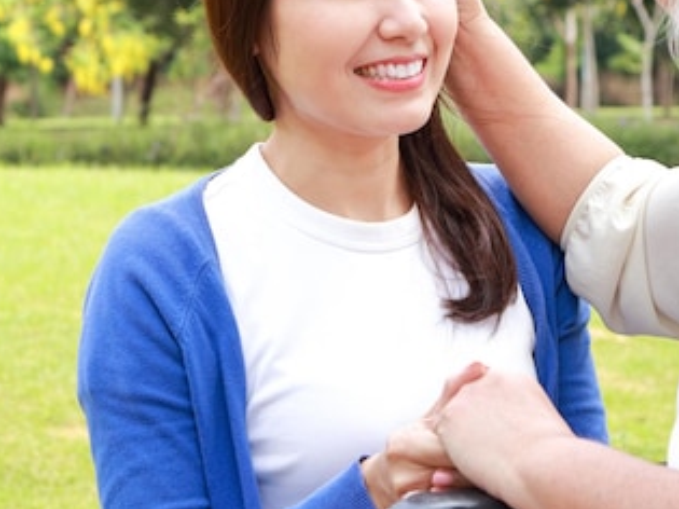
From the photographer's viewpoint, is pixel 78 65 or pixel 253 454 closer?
pixel 253 454

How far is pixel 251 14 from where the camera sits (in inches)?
69.5

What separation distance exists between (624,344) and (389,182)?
5.08 meters

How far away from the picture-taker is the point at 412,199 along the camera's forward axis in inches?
75.5

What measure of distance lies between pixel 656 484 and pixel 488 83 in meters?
0.76

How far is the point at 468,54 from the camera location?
191 cm

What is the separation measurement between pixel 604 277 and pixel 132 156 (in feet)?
44.3

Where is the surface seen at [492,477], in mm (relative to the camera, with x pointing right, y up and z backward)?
(133, -193, -1365)

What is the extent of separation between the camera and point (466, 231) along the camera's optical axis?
186 centimetres

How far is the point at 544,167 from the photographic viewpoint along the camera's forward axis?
1.89m

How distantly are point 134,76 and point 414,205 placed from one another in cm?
3564

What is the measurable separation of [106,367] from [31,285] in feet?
20.8

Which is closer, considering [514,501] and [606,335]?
[514,501]

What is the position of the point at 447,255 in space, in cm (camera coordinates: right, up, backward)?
(13, 0, -185)

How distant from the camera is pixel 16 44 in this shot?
1085 inches

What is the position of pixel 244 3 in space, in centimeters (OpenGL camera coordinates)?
(-11, 28, -176)

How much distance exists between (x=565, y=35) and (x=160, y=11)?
883 centimetres

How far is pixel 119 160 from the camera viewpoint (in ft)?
49.6

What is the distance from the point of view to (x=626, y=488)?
4.11 feet

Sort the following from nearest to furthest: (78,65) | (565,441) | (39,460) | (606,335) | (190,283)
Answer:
(565,441)
(190,283)
(39,460)
(606,335)
(78,65)

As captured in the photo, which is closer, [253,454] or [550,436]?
[550,436]

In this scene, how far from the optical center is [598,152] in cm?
185

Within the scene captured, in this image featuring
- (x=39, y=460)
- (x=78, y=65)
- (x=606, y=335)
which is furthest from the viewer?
(x=78, y=65)
